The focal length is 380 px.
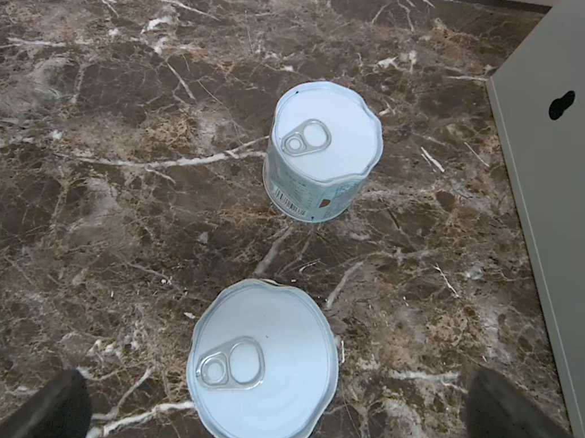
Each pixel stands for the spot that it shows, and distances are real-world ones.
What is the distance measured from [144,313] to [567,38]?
34.5 cm

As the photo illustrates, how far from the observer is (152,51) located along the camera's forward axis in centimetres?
32.0

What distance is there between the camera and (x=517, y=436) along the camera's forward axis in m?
0.081

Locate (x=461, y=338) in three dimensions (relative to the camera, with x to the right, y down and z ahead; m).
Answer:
(0.116, 0.076, 0.279)

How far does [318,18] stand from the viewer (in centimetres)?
36.2

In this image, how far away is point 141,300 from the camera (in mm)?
254

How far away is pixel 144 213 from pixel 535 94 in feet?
1.021

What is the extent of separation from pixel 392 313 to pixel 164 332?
155 mm

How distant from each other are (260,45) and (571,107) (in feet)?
0.810

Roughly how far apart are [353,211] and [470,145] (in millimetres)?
127

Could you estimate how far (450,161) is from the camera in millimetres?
327

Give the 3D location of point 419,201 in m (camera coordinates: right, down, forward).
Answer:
(0.100, -0.015, 0.310)

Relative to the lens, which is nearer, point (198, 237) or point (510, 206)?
point (198, 237)

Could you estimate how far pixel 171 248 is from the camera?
0.268 m

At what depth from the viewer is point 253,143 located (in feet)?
1.002

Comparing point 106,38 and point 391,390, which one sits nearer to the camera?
point 391,390

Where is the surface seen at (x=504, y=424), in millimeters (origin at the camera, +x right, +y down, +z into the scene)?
(43, 39, 85)

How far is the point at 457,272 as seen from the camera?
295 mm

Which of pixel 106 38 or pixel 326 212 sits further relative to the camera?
pixel 106 38

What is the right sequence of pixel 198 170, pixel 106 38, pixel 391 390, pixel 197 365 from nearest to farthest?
pixel 197 365, pixel 391 390, pixel 198 170, pixel 106 38

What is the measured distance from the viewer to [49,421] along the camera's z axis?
0.082 meters

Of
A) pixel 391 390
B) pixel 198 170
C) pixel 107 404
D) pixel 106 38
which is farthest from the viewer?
pixel 106 38

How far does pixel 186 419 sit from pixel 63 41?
0.979ft
